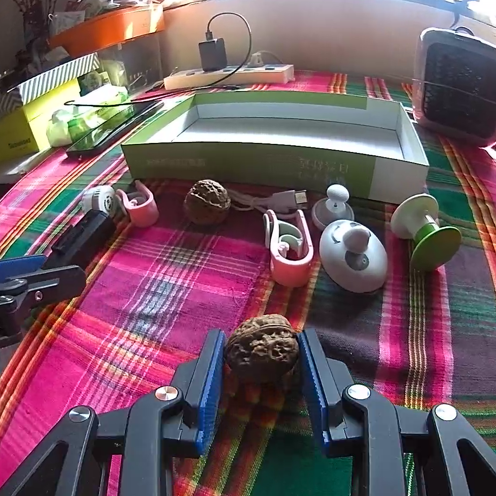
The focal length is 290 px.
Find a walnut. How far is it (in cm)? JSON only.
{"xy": [261, 349], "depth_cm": 10.3}
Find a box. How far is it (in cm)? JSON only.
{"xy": [225, 125], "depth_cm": 30.4}
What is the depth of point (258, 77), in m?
0.44
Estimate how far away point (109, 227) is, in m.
0.19
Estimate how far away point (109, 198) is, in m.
0.20
